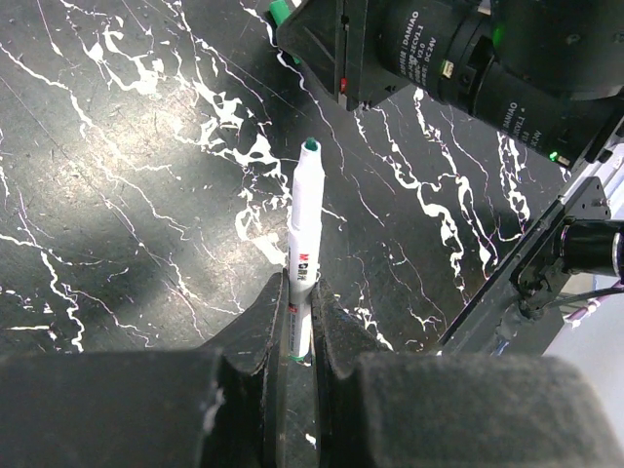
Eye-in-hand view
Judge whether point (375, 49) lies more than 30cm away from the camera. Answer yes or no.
no
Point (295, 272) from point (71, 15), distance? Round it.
~20cm
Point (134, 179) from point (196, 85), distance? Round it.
7cm
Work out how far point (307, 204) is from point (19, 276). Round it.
Looks like 19cm.
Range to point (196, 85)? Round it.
It's roughly 25cm from the lens.
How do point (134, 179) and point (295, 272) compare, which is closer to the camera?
Closer: point (295, 272)
